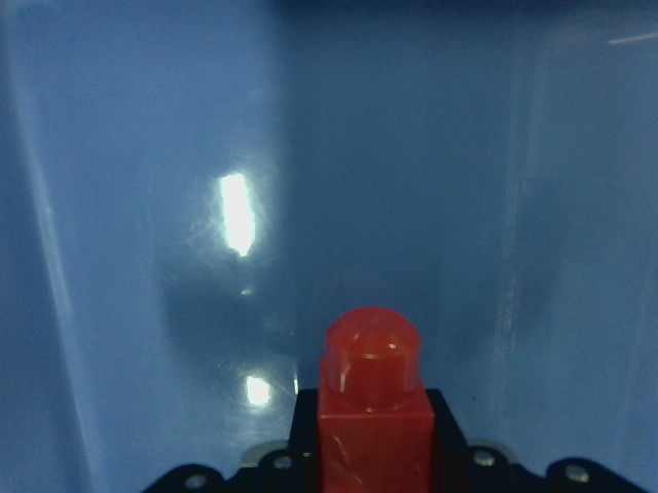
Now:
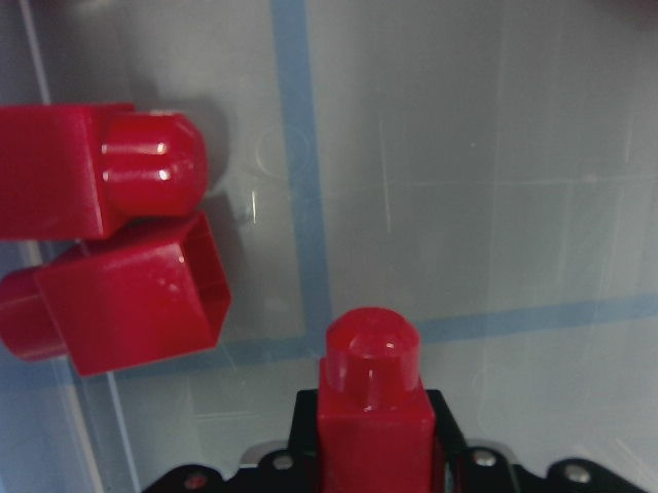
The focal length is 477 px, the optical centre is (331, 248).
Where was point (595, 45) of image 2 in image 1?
out of view
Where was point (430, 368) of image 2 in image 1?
out of view
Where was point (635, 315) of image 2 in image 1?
out of view
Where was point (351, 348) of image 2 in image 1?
moved
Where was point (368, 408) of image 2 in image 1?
moved
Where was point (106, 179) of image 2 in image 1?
out of view
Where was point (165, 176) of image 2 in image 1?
out of view
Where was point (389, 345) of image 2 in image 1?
moved
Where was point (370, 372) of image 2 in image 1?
moved
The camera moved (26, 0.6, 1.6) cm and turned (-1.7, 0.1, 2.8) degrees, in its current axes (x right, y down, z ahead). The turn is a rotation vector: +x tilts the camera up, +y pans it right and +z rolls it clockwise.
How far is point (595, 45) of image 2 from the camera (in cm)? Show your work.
Match in image 1: out of view, so can't triangulate
Depth ≈ 15.1 cm
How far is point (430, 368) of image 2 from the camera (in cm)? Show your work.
Match in image 1: out of view, so can't triangulate
Depth ≈ 17.9 cm
